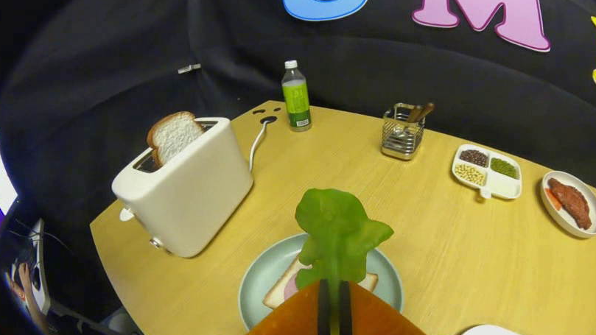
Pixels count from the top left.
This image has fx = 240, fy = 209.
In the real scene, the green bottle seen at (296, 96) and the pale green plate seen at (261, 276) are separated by 18.8 in, point to point.
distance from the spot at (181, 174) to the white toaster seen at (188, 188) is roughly 1.1 in
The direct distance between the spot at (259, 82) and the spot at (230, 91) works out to 7.4 in.
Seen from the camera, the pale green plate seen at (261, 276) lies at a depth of 10.6 in.
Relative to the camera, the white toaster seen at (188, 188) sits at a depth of 12.4 in.
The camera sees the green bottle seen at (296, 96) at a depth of 23.0 in.
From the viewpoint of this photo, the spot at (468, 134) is 21.2 in away.
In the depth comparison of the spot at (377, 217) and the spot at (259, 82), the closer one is the spot at (377, 217).
